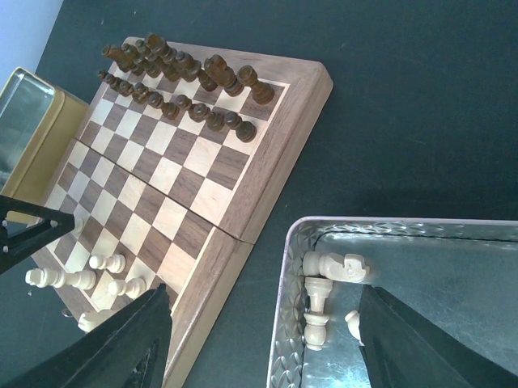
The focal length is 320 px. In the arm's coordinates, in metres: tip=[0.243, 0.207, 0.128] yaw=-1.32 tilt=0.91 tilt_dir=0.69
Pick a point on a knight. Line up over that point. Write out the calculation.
Knight: at (333, 265)
Going straight down, the gripper lands at: (357, 307)
Gap right in the image ≈ -0.007 m
Gap up in the image ≈ 0.024 m
Image right, in the arm's axes = (cos(yaw), sin(yaw)) = (cos(-1.32), sin(-1.32)) = (0.248, -0.969)
Image up, in the arm's axes = (-sin(yaw), cos(yaw)) = (0.969, 0.248)
Move = gap right × image right + gap up × image up = -0.007 × (0.248, -0.969) + 0.024 × (0.969, 0.248) = (0.022, 0.013) m
New position = tip + move = (0.243, 0.207) + (0.022, 0.013) = (0.265, 0.220) m
Distance to move = √(0.022² + 0.013²) = 0.026 m
Already lined up (within 0.02 m)? 0.026 ≥ 0.02, so no
